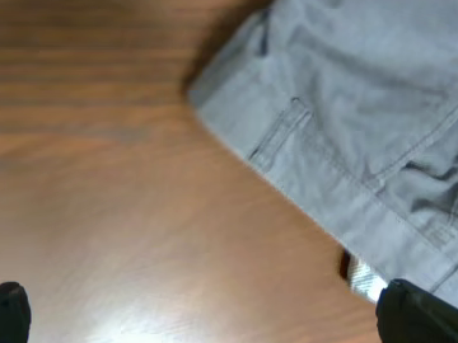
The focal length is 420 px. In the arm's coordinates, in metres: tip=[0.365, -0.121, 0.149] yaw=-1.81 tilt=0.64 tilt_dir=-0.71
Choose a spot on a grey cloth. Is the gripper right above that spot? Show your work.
Grey cloth: at (403, 92)
Going straight down, the gripper lands at: (117, 239)
Gap right in the image ~ 0.191 m
Gap up in the image ~ 0.101 m
Image right, in the arm's axes = (cos(yaw), sin(yaw)) = (cos(-1.81), sin(-1.81)) = (-0.237, -0.972)
Image up, in the arm's axes = (-sin(yaw), cos(yaw)) = (0.972, -0.237)
Move = gap right * image right + gap up * image up = 0.191 * (-0.237, -0.972) + 0.101 * (0.972, -0.237) = (0.053, -0.210) m
New position = tip + move = (0.365, -0.121) + (0.053, -0.210) = (0.418, -0.331) m
Length of the move = sqrt(0.053**2 + (-0.210)**2) = 0.217 m
Lined up (within 0.02 m)? 0.217 >= 0.02, so no
